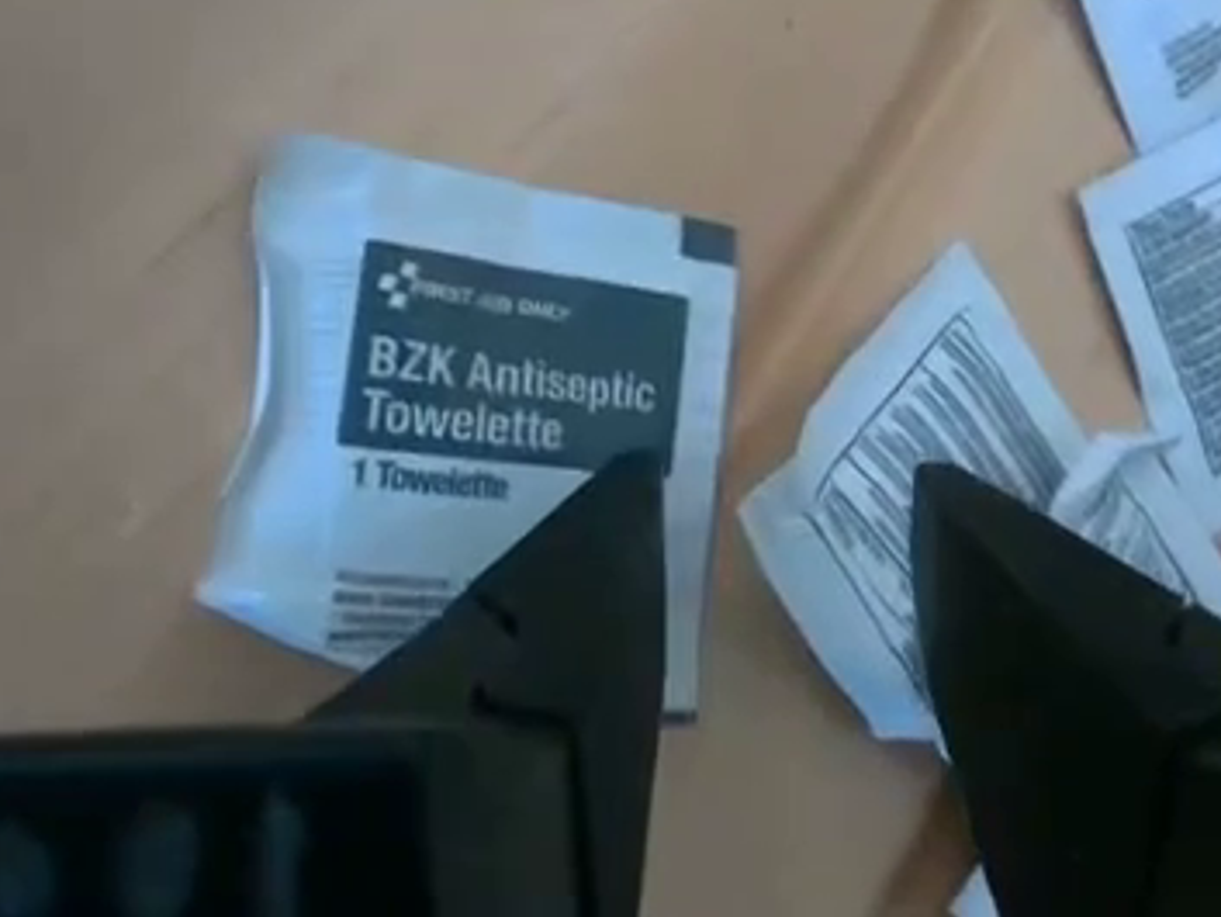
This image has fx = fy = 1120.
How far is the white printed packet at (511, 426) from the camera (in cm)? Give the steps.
Physical size ≈ 5.0 cm
Opposite edges: (258, 391), (717, 456)
Size in the image = √((717 − 258)² + (456 − 391)²) = 464 px
Distance from the camera = focal length × physical size / size in the image = 1120 × 5.0 / 464 = 12.1 cm
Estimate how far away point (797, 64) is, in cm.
14.0
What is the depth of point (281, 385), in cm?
10.7
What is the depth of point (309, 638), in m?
0.11
